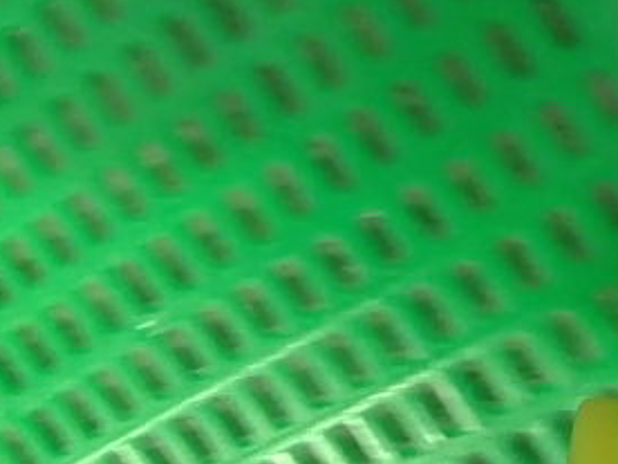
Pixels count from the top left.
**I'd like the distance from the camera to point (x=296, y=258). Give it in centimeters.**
About 11.9 cm

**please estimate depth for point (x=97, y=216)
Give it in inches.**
About 4.8 in

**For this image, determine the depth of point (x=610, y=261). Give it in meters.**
About 0.111 m

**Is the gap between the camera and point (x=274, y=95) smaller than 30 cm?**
Yes

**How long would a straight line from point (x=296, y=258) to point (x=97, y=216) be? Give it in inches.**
About 1.1 in

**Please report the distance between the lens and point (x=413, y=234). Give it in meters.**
About 0.115 m

